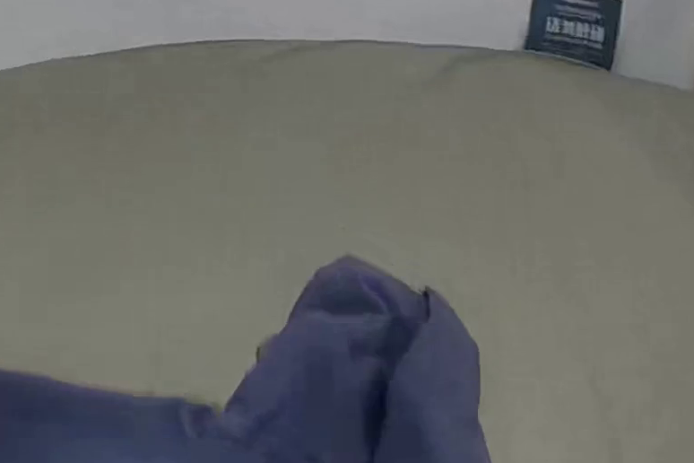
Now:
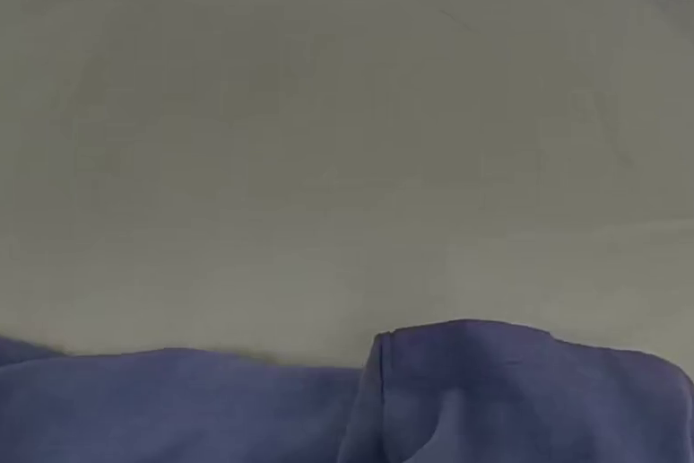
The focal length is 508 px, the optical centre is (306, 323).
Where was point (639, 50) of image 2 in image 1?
[633, 236]
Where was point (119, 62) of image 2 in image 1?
[16, 285]
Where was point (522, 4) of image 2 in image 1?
[495, 175]
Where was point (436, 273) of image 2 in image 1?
out of view
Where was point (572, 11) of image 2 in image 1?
[554, 179]
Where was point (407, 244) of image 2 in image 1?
out of view
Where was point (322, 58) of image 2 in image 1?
[248, 302]
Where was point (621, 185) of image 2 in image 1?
out of view
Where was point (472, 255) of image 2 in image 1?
out of view
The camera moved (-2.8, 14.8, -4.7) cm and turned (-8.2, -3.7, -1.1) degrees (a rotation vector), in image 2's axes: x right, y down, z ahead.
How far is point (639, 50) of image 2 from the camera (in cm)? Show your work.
In image 1: (633, 236)
Lens distortion: too large to triangulate
Estimated depth: about 37.8 cm
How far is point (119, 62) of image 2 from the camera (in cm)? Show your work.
In image 1: (16, 285)
Lens distortion: too large to triangulate
Estimated depth: about 39.0 cm
